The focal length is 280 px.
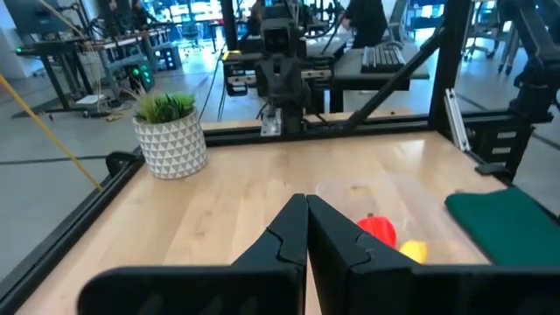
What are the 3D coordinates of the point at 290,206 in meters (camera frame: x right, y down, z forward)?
(0.003, 0.016, 0.095)

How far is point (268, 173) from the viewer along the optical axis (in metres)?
0.585

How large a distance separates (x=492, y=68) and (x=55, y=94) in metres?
6.723

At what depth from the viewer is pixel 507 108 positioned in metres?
0.741

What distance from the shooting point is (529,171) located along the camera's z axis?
1965 millimetres

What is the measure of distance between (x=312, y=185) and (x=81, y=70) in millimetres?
4573

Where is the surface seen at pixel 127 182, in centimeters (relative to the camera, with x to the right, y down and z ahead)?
(-32.5, 4.7, 59.2)

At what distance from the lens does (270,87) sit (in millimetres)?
423

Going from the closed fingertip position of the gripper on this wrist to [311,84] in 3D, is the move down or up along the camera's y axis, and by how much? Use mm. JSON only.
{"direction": "up", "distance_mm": 146}

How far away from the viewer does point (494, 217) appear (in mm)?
404

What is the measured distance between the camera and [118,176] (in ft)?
1.927

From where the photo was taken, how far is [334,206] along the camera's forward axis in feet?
1.570

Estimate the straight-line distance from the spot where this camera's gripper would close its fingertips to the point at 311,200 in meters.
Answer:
0.009

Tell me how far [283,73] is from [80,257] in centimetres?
40.9

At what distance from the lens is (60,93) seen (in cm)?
378.8

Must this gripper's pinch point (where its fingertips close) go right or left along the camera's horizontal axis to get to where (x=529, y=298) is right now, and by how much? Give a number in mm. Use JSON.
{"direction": "right", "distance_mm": 22}

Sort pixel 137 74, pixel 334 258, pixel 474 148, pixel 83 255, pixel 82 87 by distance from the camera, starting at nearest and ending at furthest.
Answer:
pixel 334 258 → pixel 83 255 → pixel 474 148 → pixel 82 87 → pixel 137 74

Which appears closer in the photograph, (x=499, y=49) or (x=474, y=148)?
(x=474, y=148)

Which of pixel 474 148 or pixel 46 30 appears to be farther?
pixel 46 30

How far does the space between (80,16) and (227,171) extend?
13.755 ft

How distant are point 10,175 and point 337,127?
3064mm

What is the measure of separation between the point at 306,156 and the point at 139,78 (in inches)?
188.03

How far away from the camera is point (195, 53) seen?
5.299 m

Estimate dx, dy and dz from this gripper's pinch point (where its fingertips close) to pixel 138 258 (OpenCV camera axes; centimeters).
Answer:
(-21.7, 12.3, 29.7)

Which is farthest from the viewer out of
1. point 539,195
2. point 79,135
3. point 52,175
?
point 79,135

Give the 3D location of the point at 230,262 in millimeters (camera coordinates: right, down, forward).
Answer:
(-71, 141, 390)

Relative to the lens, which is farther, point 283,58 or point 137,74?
point 137,74
